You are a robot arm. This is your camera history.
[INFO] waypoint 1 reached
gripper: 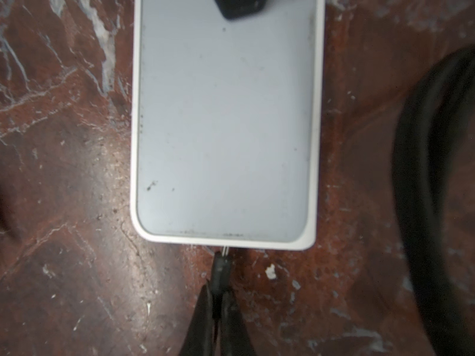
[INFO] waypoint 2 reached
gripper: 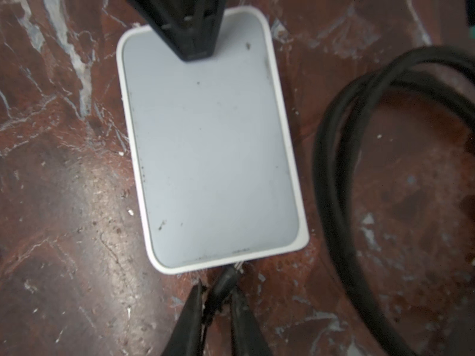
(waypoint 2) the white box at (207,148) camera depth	8.8 centimeters
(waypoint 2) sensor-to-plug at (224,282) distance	9.4 centimeters
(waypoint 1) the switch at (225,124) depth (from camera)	8.2 centimeters
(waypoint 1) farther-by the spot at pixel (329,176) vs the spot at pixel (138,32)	2.1 centimeters
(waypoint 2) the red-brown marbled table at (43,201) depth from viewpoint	9.9 centimeters
